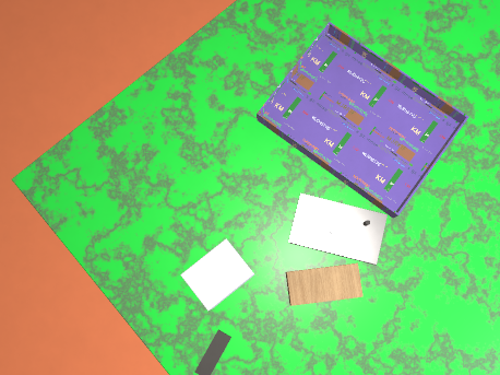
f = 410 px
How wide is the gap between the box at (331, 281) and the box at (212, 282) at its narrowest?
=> Around 6.2 centimeters
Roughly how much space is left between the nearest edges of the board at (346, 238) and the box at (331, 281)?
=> Around 0.8 centimeters
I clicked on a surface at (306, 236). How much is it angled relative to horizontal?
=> Around 0 degrees
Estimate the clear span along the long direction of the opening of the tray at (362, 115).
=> Around 34.6 centimeters
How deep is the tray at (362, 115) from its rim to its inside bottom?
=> Around 3.1 centimeters
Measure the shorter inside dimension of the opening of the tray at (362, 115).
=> Around 24.9 centimeters
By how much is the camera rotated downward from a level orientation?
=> Around 76 degrees
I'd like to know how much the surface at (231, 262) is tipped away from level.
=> Around 0 degrees
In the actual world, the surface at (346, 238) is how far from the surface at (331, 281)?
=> Around 9.6 centimeters
